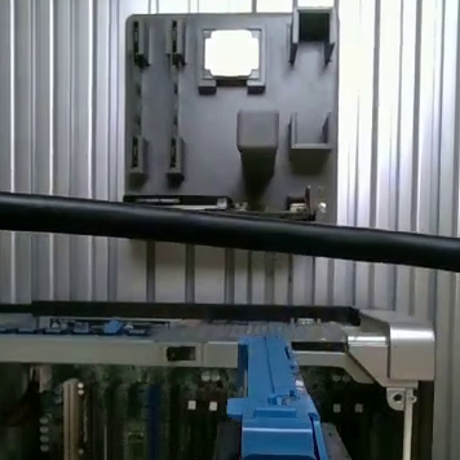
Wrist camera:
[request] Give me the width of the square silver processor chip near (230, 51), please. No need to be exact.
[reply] about 0.05m
